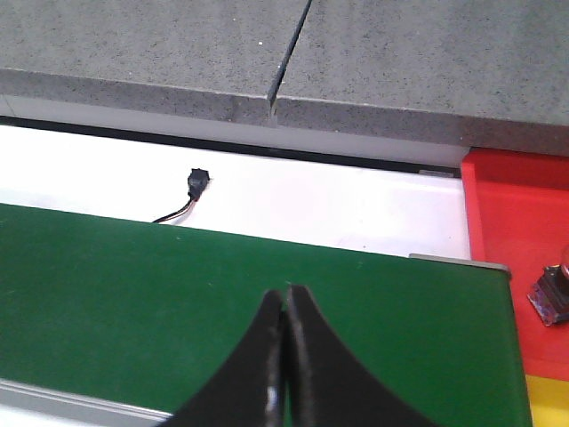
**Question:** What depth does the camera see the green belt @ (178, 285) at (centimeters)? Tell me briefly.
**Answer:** The estimated depth of the green belt @ (178, 285) from the camera is 34.6 cm.

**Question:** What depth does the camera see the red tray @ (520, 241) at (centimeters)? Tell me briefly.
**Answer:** The estimated depth of the red tray @ (520, 241) from the camera is 45.0 cm.

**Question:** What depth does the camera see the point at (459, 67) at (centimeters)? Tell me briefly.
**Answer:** The estimated depth of the point at (459, 67) from the camera is 50.0 cm.

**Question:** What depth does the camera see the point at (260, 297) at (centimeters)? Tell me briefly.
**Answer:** The estimated depth of the point at (260, 297) from the camera is 33.7 cm.

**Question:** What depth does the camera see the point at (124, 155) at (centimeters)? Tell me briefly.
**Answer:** The estimated depth of the point at (124, 155) from the camera is 55.6 cm.

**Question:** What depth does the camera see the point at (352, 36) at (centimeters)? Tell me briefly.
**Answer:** The estimated depth of the point at (352, 36) from the camera is 55.3 cm.

